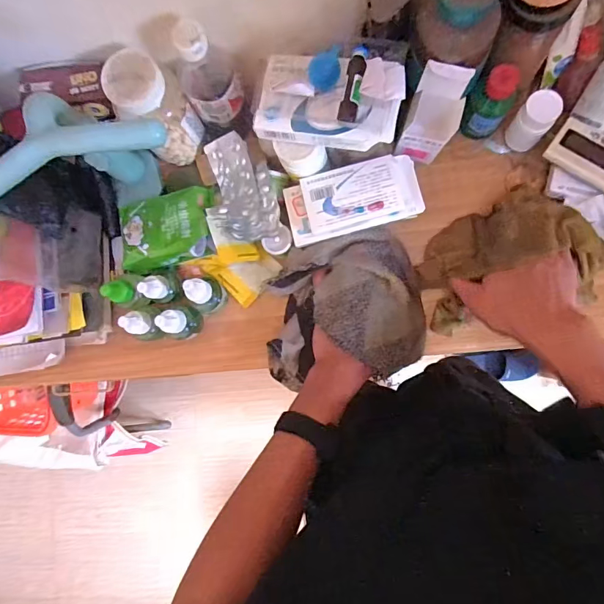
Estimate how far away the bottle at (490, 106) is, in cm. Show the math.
Edge pixels: (514, 64), (468, 138)
True size: about 9.5 cm
Size in pixels = sqrt((514 - 468)^2 + (138 - 64)^2) = 87 px
Focal length: about 420 px
Distance from the camera = focal length * true size / size in pixels = 420 * 9.5 / 87 = 45.9 cm
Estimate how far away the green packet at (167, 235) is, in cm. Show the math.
Edge pixels: (121, 229), (214, 201)
True size: about 12.0 cm
Size in pixels = sqrt((214 - 121)^2 + (229 - 201)^2) = 97 px
Distance from the camera = focal length * true size / size in pixels = 420 * 12.0 / 97 = 52.0 cm
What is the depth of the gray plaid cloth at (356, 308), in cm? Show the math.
Edge pixels: (378, 226), (377, 379)
True size: about 18.1 cm
Size in pixels = sqrt((378 - 377)^2 + (379 - 226)^2) = 153 px
Distance from the camera = focal length * true size / size in pixels = 420 * 18.1 / 153 = 49.7 cm
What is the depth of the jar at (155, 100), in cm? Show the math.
Edge pixels: (105, 61), (198, 151)
True size: about 14.8 cm
Size in pixels = sqrt((198 - 105)^2 + (151 - 61)^2) = 129 px
Distance from the camera = focal length * true size / size in pixels = 420 * 14.8 / 129 = 48.2 cm
